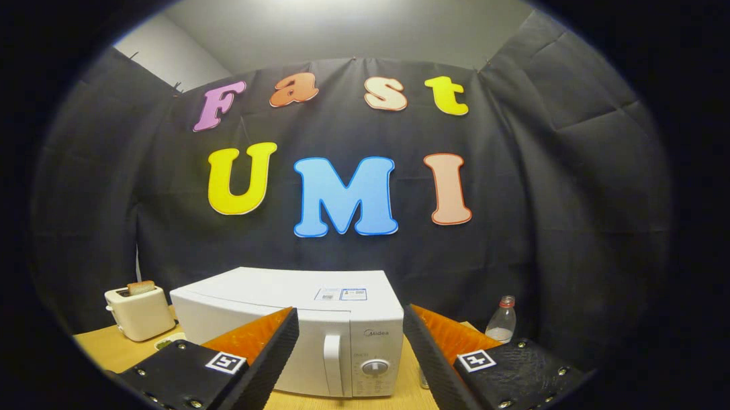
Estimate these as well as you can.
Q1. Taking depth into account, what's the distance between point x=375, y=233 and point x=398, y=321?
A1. 18.7 inches or so.

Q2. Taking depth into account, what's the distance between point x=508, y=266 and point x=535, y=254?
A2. 4.6 inches or so.

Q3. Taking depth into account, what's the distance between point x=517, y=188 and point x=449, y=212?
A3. 11.1 inches or so.

